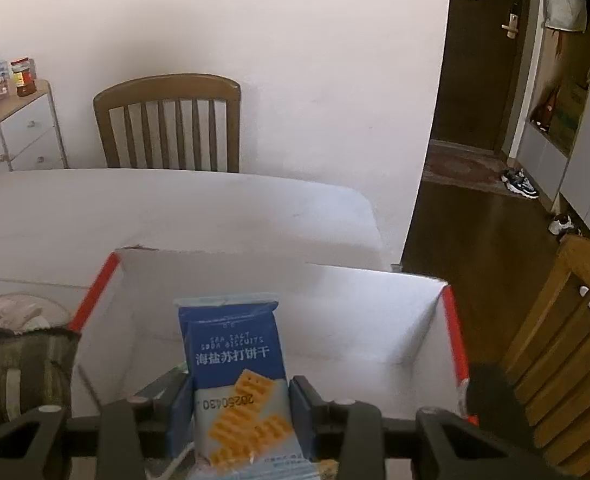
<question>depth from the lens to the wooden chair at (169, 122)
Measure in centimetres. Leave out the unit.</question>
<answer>123.8</answer>
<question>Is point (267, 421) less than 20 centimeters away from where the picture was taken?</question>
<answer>yes</answer>
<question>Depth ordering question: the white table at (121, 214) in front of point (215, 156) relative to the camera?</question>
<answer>yes</answer>
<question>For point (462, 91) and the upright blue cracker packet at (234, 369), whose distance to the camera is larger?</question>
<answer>point (462, 91)</answer>
